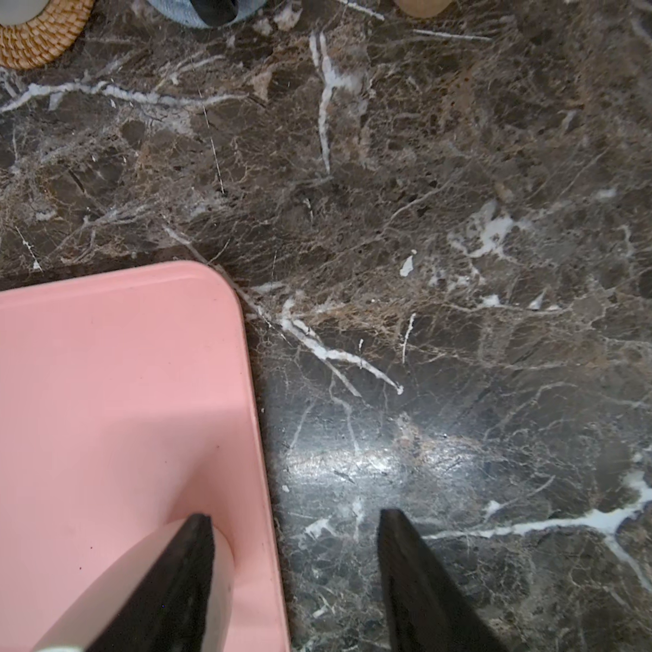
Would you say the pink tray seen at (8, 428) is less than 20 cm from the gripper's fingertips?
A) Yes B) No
B
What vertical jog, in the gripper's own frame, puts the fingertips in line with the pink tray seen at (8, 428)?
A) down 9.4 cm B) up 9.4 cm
A
